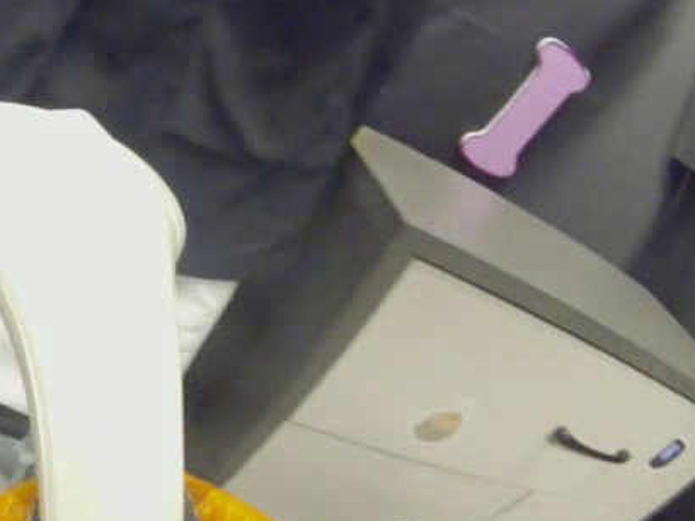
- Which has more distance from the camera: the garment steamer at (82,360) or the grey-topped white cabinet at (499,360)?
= grey-topped white cabinet
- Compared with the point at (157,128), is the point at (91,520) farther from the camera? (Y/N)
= N
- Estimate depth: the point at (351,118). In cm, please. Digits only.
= 35.9
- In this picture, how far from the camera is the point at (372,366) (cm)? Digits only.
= 32.2
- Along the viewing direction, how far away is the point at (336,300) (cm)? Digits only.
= 32.0
